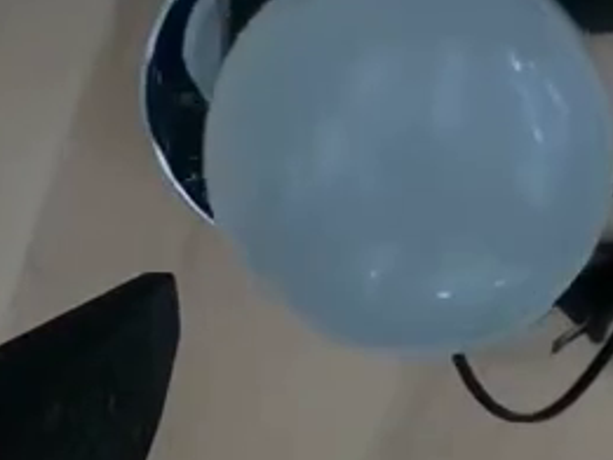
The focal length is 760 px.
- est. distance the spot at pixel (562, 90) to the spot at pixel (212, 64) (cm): 15
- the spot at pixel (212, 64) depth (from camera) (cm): 23
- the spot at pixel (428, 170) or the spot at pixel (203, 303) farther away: spot at pixel (203, 303)
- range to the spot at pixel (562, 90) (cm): 10
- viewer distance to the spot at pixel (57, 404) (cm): 8
